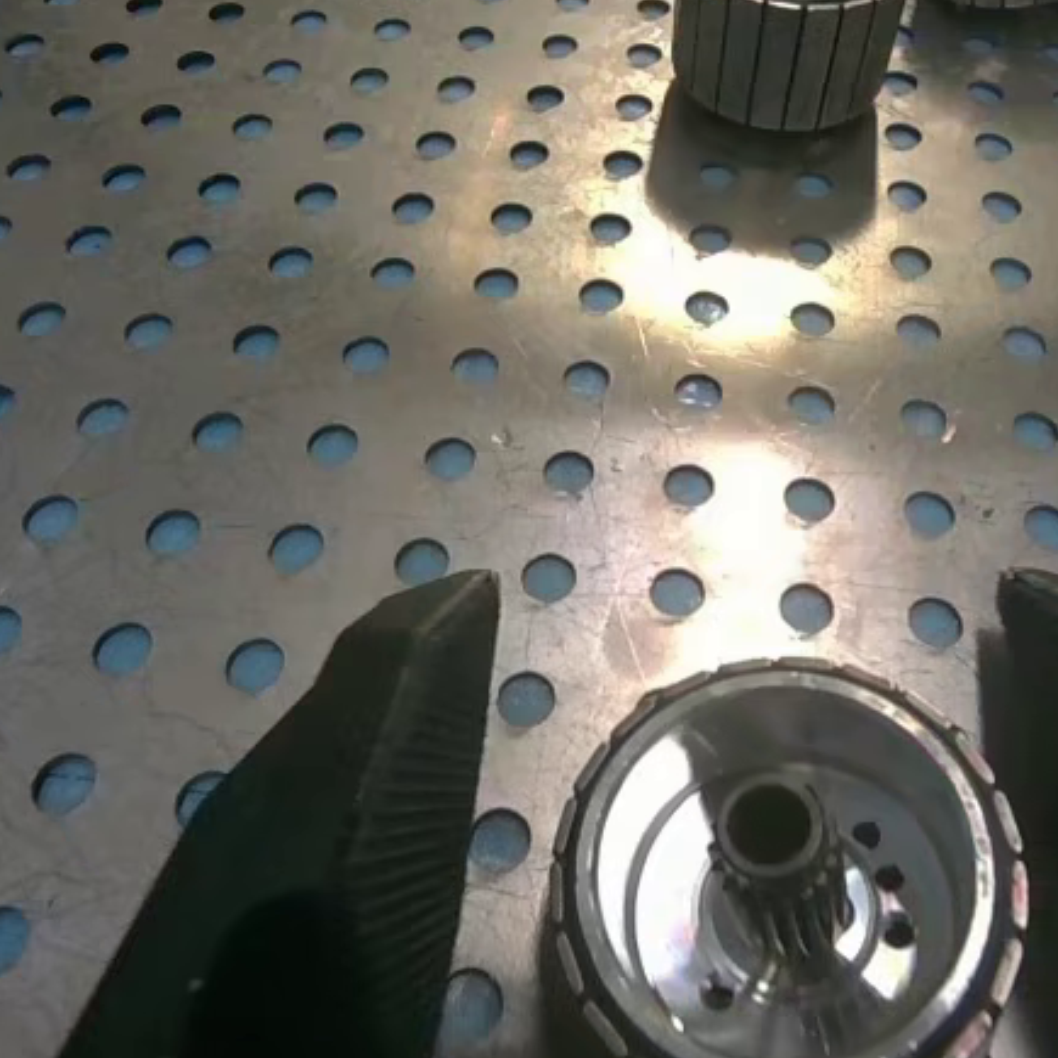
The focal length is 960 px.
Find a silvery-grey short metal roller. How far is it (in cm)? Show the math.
Location: (786, 10)
Endpoints: (674, 29), (896, 29)
Span in the image = 896 − 674 = 222 px
Real span ≈ 3.5 cm
Depth = focal length × real span ÷ span in the image = 960 × 3.5 ÷ 222 = 15.1 cm
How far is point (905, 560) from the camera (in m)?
0.113
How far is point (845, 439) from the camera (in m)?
0.123
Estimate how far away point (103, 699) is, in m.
0.100
